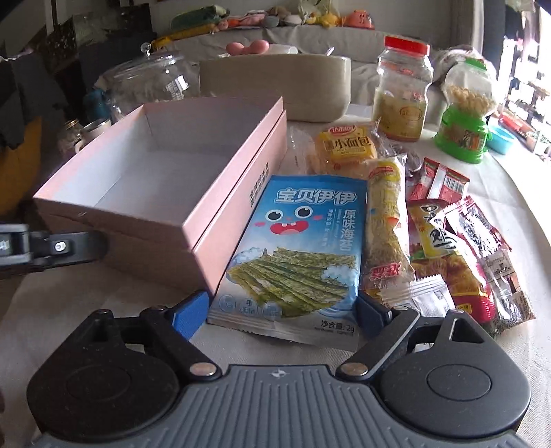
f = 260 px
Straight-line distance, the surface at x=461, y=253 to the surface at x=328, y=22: 1986 mm.
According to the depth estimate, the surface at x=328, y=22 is 1370 mm from the camera.
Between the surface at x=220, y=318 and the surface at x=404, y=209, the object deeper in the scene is the surface at x=404, y=209.
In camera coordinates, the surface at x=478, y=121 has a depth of 250 mm.
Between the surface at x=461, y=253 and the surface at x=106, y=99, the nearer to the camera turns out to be the surface at x=461, y=253.
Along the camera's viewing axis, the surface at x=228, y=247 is 168 mm out.
